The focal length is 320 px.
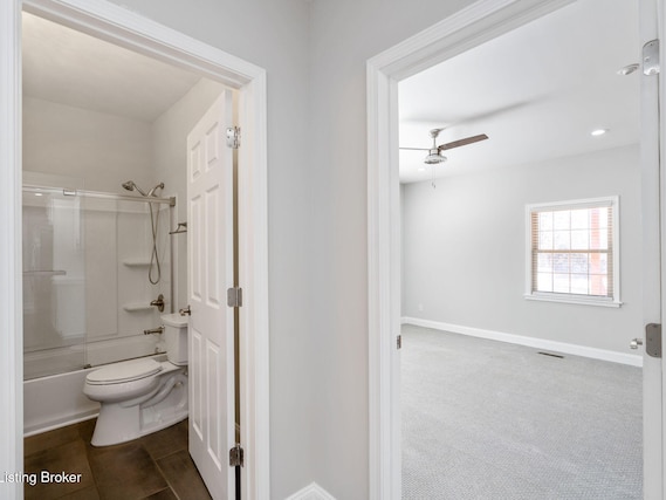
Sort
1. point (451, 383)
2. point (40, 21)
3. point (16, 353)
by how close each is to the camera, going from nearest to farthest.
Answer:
point (16, 353) → point (40, 21) → point (451, 383)

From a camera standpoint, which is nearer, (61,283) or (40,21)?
(40,21)

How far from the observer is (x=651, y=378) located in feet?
2.78

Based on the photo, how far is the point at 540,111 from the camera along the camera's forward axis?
3.09 metres

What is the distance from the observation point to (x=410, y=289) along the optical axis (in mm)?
6457

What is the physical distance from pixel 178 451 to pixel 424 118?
3524mm

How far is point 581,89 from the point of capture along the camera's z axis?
266 cm

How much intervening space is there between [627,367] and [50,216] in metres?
6.50

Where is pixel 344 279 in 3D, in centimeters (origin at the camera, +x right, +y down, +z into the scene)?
(6, 14, 158)

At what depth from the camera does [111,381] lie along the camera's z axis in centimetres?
215

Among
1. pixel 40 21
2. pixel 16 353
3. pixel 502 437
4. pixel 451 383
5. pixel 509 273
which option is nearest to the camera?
pixel 16 353

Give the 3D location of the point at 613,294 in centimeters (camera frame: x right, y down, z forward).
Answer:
(365, 58, 428)

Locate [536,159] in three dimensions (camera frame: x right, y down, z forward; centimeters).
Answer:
(296, -131, 475)

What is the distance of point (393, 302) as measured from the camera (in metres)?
1.44

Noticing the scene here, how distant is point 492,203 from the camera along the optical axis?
5.32 metres

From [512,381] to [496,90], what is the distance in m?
2.96

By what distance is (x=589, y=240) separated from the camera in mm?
4546

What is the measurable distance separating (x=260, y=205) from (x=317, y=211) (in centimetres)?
34

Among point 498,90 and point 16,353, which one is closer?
point 16,353

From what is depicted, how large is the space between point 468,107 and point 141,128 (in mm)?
3419

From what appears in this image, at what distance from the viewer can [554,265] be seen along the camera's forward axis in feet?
15.8

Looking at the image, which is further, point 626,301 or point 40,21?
point 626,301

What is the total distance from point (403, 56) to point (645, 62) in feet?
2.52
